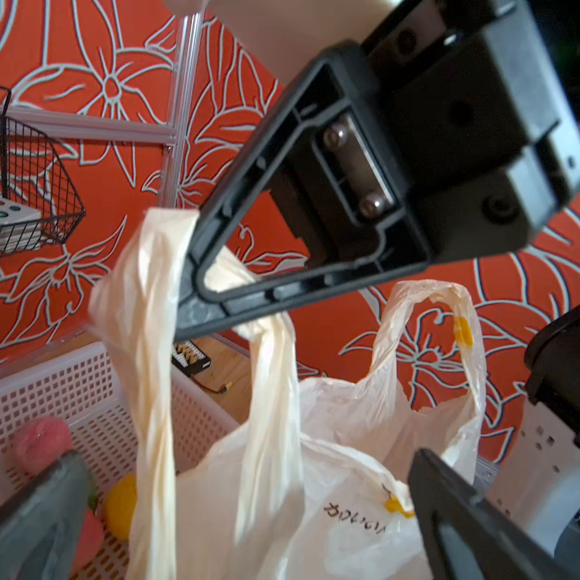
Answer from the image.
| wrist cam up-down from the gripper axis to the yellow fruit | down 29.9 centimeters |
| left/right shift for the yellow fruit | left 14.7 centimeters |
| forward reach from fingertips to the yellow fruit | 16.9 centimeters |
